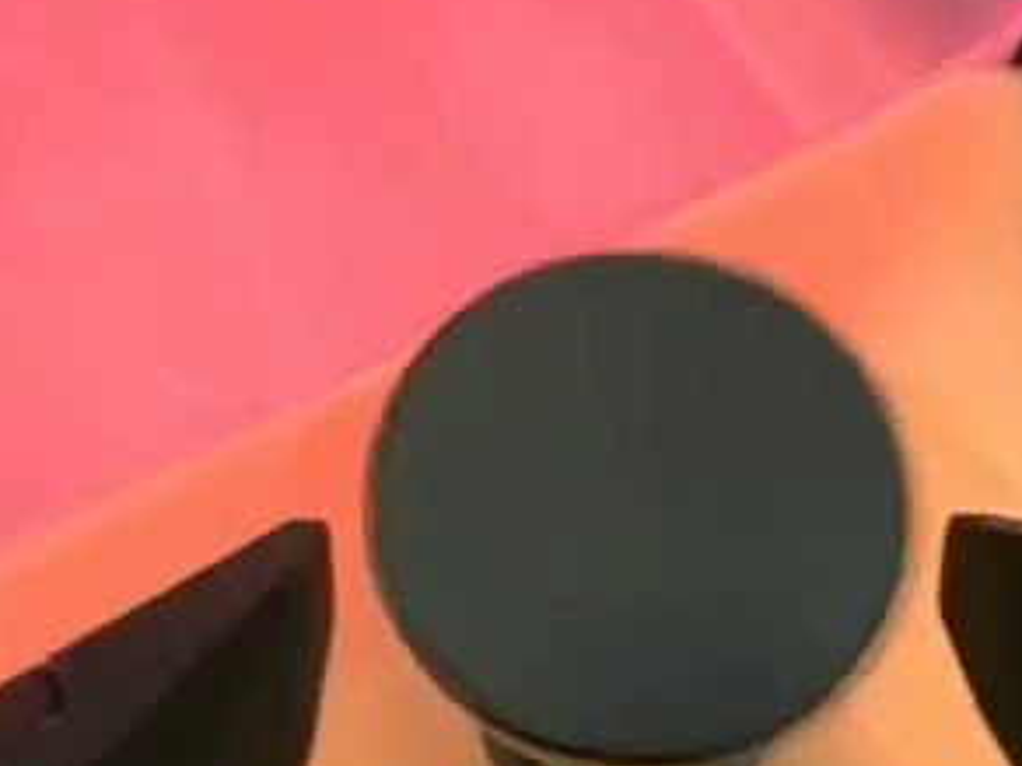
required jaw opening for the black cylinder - 2 inches.
